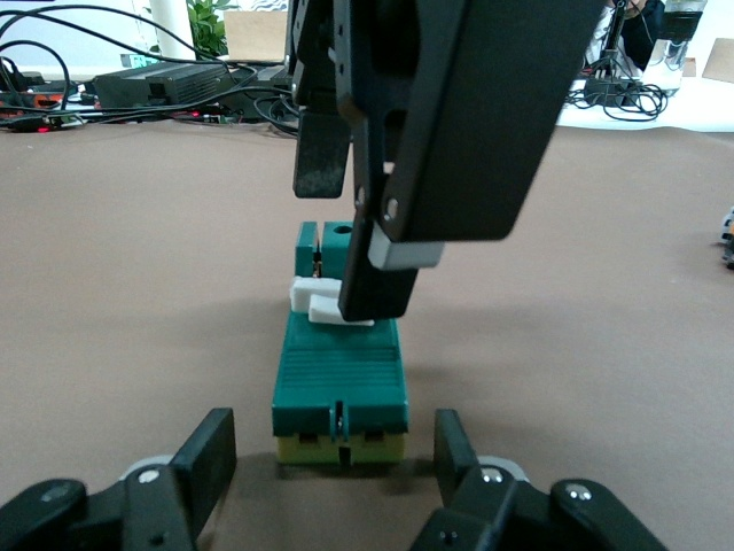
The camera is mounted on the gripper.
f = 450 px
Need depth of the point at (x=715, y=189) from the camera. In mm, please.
395

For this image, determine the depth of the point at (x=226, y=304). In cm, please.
23.6

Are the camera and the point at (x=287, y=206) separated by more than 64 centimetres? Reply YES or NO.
NO

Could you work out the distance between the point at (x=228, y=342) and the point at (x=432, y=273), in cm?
12.2

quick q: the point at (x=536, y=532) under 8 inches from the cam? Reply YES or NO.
YES

